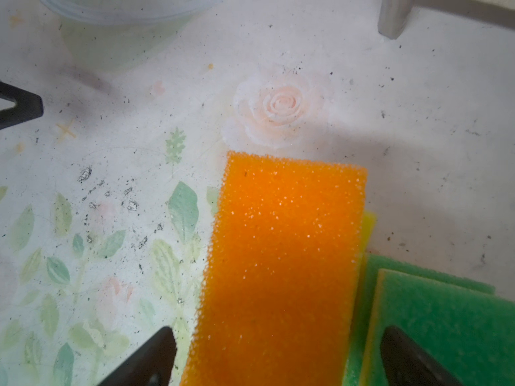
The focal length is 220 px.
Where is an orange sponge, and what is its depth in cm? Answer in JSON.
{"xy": [286, 259], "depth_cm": 10.3}
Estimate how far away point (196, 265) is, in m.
0.199
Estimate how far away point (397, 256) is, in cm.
17.2
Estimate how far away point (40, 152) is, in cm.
24.9
